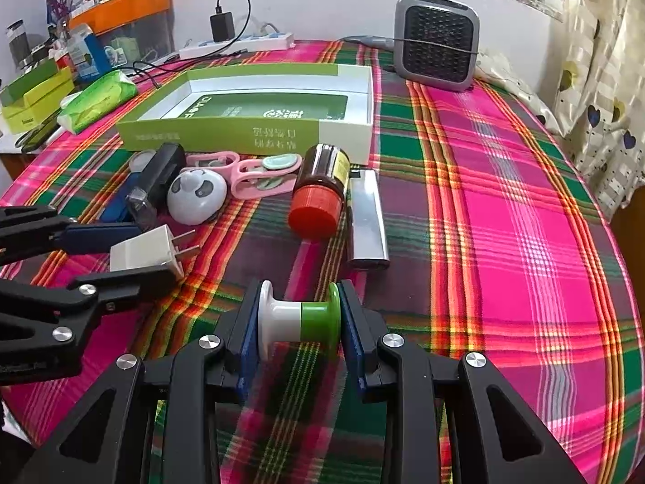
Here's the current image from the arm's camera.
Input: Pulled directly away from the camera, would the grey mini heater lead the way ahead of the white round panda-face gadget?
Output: yes
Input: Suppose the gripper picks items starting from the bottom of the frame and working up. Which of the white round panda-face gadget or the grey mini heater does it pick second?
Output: the grey mini heater
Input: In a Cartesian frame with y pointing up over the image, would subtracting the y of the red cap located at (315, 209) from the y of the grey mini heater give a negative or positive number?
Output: positive
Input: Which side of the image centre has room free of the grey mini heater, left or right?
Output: left
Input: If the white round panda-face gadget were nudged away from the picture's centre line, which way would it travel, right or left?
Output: left
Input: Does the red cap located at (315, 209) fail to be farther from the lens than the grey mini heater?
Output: yes
